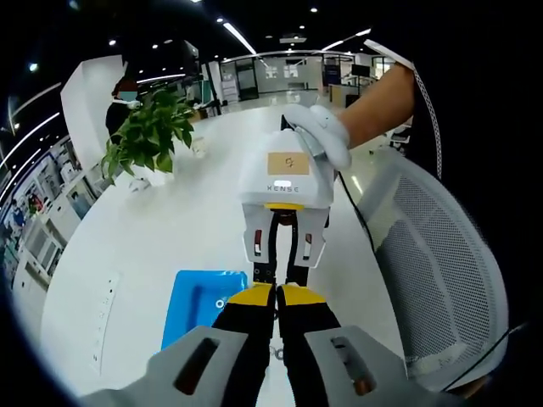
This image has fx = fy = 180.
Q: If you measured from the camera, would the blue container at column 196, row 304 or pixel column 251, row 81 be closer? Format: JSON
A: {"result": "blue container at column 196, row 304"}
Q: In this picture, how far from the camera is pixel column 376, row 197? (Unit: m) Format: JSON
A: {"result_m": 0.346}
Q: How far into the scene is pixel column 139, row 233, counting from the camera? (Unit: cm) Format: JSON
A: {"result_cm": 40.1}
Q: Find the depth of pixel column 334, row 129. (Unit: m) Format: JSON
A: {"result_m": 0.104}
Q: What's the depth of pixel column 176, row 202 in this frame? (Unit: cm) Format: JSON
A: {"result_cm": 49.4}
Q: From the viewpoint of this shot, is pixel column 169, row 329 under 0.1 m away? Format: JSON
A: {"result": false}
